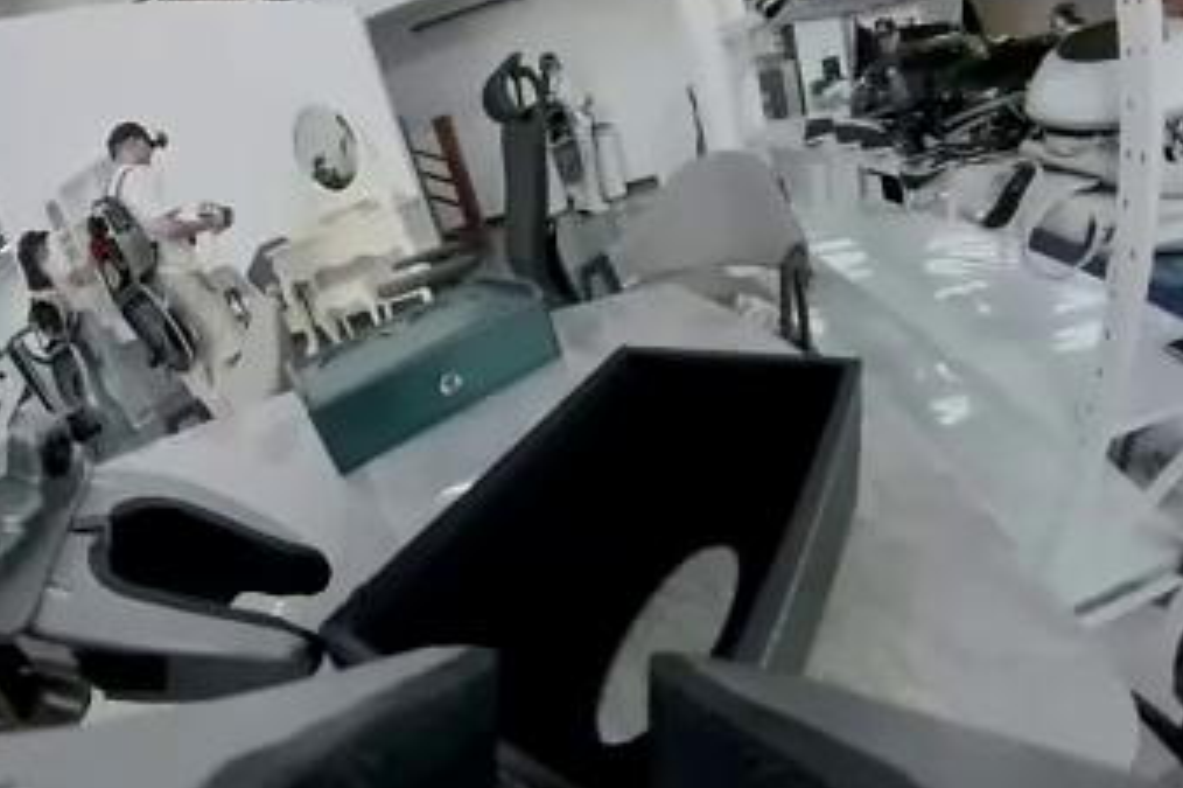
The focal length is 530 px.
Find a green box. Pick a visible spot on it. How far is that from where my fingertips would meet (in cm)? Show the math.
Where the fingertips would meet: pixel (538, 641), depth ≈ 10.7 cm
Green box: pixel (386, 386), depth ≈ 44.5 cm
Forward = object depth - fingertip depth = 44.5 - 10.7 = 33.8 cm
Right of the fingertips ≈ -15.3 cm
Down from the fingertips ≈ -5.9 cm
Total distance = √(forward² + right² + down²) = √(33.8² + (-15.3)² + (-5.9)²) = 37.6 cm
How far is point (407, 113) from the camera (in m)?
4.681
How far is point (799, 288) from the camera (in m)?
0.983
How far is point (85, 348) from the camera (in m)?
3.392
